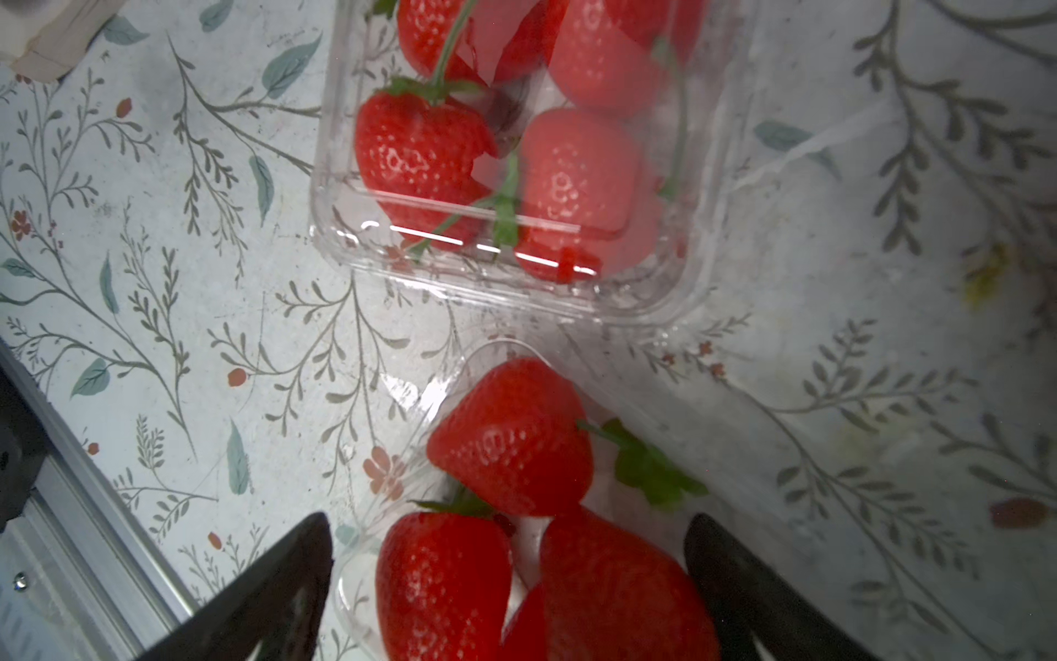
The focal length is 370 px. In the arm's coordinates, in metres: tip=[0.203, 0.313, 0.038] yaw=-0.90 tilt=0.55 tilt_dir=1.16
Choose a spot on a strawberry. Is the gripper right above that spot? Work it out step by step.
Strawberry: at (442, 576)
Where the gripper would land: (519, 528)
Error right in the picture ~ -0.017 m
Error up in the picture ~ -0.009 m
Picture right, in the arm's axes = (cos(yaw), sin(yaw)) = (cos(-0.90), sin(-0.90)) = (0.622, -0.783)
Picture up, in the arm's axes = (-sin(yaw), cos(yaw)) = (0.783, 0.622)
Move = error right * picture right + error up * picture up = -0.017 * (0.622, -0.783) + (-0.009) * (0.783, 0.622) = (-0.018, 0.008) m
Goal = tip + move = (0.203, 0.313) + (-0.018, 0.008) = (0.185, 0.321) m
Length of the move = sqrt((-0.018)**2 + 0.008**2) = 0.01970 m
Lined up (within 0.02 m)? 0.01970 < 0.02, so yes
